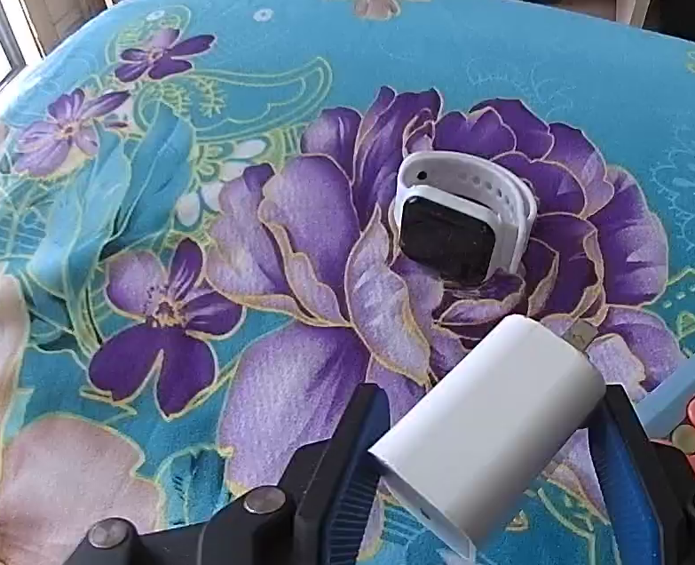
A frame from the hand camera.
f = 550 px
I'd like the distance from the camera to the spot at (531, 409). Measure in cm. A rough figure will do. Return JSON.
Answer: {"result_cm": 9}
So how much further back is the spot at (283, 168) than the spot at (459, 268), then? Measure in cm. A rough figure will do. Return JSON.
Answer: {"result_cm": 4}
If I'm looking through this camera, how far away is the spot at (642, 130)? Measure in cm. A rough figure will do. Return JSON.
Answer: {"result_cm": 23}
